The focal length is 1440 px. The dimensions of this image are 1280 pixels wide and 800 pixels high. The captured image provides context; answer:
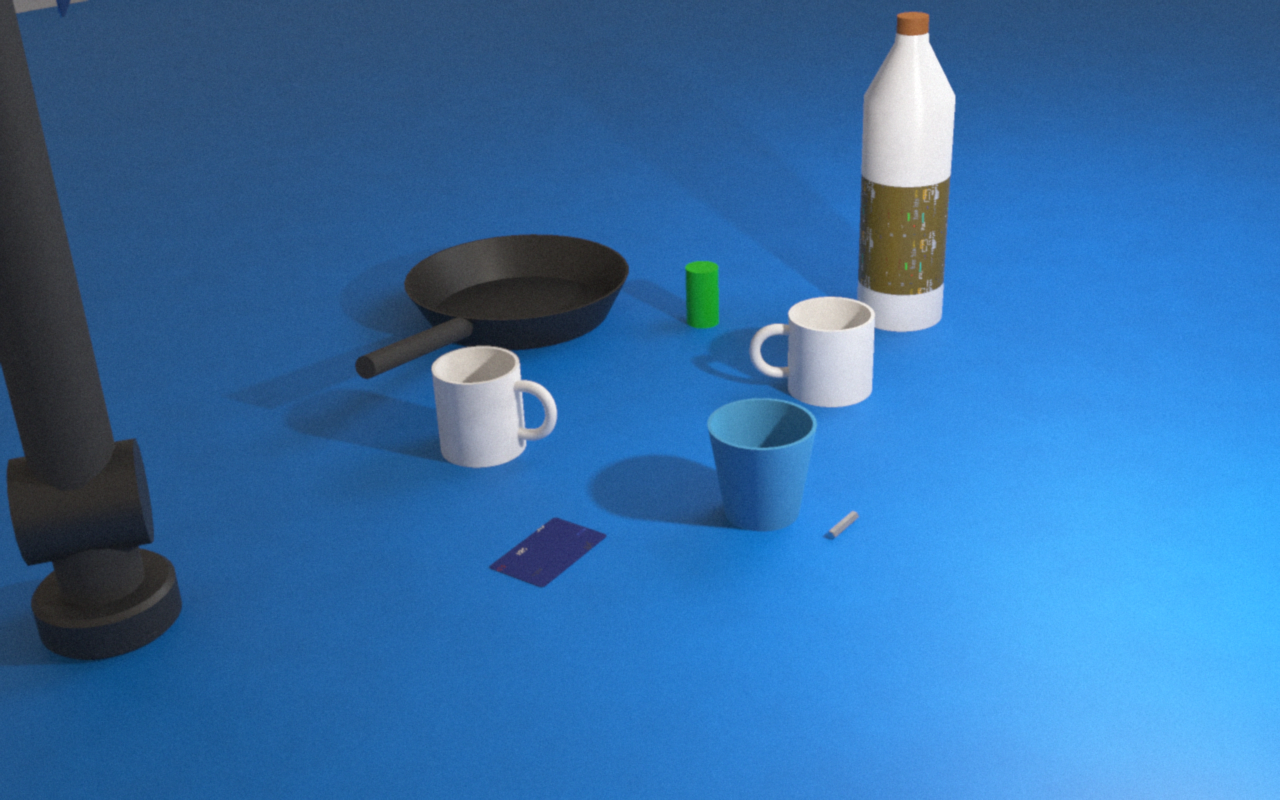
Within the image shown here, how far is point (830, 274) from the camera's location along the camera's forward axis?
63.88 inches

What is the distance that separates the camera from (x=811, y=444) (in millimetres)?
1131

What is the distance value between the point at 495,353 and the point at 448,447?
0.311 feet

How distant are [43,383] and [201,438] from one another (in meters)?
0.376

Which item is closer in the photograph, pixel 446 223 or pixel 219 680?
pixel 219 680

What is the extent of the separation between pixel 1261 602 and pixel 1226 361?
16.14 inches

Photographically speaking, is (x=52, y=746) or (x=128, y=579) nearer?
(x=52, y=746)

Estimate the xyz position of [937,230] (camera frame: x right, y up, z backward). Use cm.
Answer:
(29.7, 16.9, -144.1)

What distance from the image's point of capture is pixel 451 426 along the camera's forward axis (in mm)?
1252

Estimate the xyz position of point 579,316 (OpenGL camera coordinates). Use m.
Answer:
(-0.061, 0.085, -1.465)

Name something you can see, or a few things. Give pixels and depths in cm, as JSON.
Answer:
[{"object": "cylinder", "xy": [702, 294], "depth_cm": 148.7}]

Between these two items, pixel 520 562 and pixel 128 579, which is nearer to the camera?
pixel 128 579

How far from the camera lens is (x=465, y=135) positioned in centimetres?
216.0

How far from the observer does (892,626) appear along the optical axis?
103.4 cm

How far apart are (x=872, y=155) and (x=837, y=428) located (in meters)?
0.294

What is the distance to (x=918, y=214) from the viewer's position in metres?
1.422

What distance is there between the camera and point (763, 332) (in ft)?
4.397

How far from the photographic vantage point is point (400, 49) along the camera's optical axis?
266.5 centimetres
